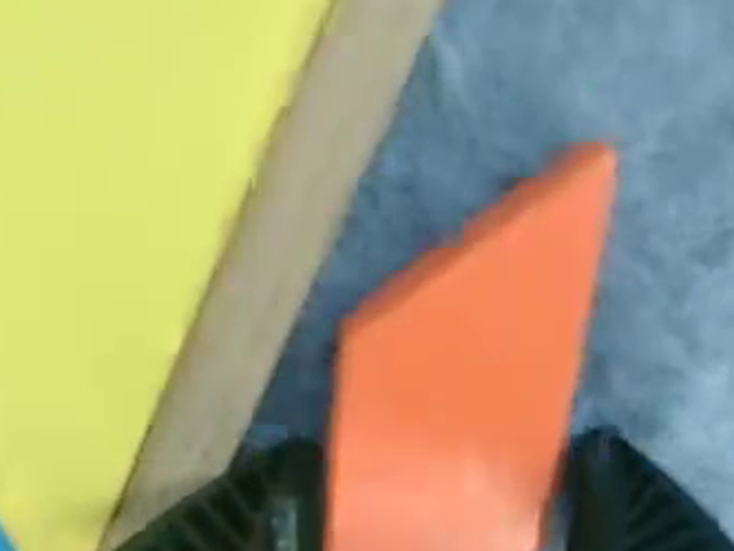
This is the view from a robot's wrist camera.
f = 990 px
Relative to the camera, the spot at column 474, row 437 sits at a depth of 0.109m.
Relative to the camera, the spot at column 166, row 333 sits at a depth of 0.102m.
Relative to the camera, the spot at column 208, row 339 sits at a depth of 0.103m.
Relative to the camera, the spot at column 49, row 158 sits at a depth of 0.096m.
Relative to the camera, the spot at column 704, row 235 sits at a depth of 0.106m.
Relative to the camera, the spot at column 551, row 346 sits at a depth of 0.105m.
